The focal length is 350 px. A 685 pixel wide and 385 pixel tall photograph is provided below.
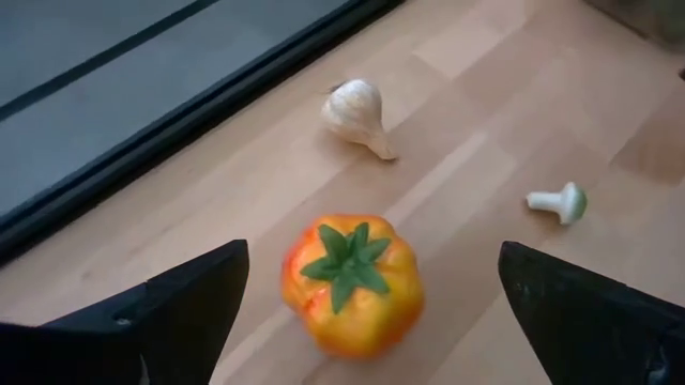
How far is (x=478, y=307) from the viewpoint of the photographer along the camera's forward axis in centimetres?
22.6

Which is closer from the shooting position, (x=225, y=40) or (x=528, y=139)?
(x=528, y=139)

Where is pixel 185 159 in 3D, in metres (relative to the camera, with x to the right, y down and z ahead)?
(-0.123, -0.028, 0.265)

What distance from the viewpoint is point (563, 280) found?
7.9cm

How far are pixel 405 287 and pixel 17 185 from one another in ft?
4.423

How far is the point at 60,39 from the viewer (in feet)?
4.356

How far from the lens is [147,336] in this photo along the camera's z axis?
0.201 ft

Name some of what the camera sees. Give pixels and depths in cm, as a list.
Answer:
- small mushroom (559, 200): 24.0 cm
- garlic bulb (359, 110): 24.0 cm
- orange-yellow tomato (352, 282): 17.0 cm

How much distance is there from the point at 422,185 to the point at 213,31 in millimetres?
1405

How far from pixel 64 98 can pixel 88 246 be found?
131.3cm

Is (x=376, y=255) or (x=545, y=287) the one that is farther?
(x=376, y=255)

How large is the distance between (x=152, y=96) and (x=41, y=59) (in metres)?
0.483

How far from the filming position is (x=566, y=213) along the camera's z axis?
0.777 feet

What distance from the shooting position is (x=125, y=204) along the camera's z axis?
0.818ft

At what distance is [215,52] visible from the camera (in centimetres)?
131.7

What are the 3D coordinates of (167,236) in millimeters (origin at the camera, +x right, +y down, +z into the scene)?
(-124, 28, 240)

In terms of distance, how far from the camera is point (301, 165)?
26.5 cm

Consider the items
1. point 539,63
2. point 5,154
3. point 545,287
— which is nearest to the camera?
point 545,287
